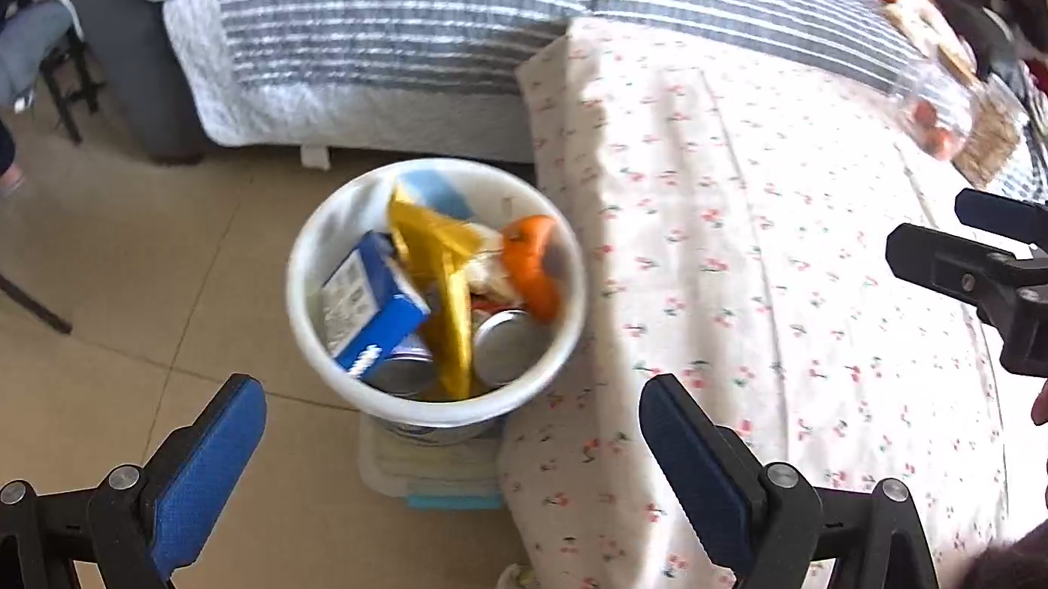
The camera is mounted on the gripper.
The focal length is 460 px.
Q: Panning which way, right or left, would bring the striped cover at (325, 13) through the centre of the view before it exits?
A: Left.
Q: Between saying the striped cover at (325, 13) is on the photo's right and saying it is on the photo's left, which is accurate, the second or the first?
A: The second.
